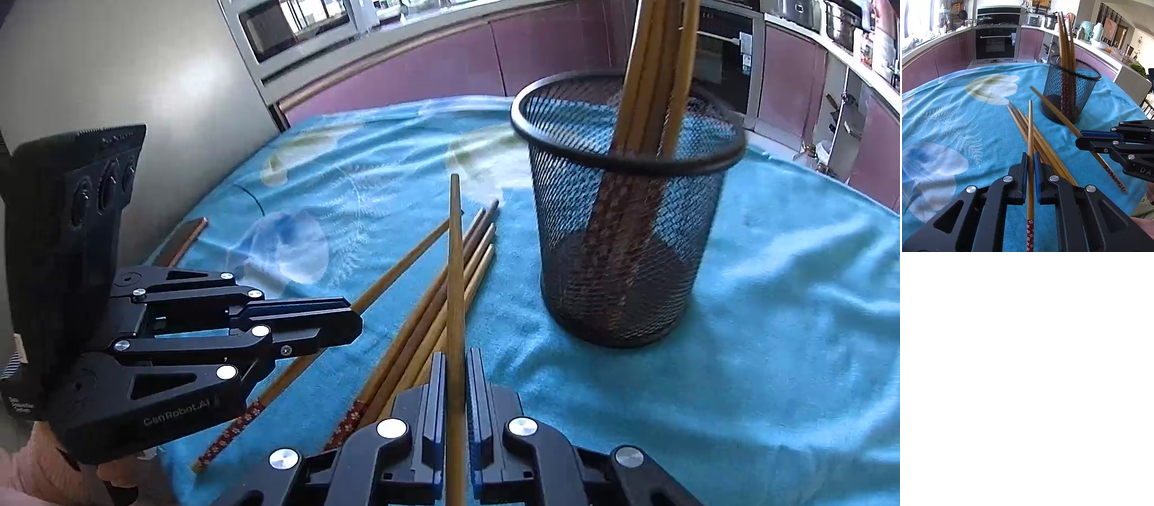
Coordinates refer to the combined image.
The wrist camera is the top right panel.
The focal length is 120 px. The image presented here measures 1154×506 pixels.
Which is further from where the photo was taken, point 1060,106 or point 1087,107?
point 1087,107

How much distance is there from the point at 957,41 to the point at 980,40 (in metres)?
0.767

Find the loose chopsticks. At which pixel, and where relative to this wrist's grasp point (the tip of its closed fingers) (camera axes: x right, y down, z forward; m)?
(1030, 129), offset (0.002, -0.030, 0.024)

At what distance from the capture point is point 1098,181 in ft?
0.464

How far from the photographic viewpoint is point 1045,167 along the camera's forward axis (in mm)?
100

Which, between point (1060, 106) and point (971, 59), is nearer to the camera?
point (1060, 106)

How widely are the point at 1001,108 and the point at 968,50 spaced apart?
7.259 ft

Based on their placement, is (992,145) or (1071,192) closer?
(1071,192)

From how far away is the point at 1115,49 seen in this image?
632 millimetres

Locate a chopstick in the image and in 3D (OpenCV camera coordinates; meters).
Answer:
(1030, 139), at (0.003, 0.016, 0.142)

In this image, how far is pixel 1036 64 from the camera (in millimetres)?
345

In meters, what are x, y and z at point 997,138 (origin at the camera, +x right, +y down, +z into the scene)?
(-0.045, 0.018, 0.173)

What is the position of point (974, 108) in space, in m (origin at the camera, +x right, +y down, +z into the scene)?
(-0.101, -0.033, 0.206)

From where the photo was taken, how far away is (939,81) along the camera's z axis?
244 mm

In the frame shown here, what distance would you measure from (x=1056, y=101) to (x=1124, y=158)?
133 mm

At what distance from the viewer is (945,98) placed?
0.700ft

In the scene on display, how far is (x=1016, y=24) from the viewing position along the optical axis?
1.760 metres

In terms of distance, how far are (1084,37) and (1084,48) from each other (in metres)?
0.438

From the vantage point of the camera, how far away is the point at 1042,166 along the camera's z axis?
101 mm
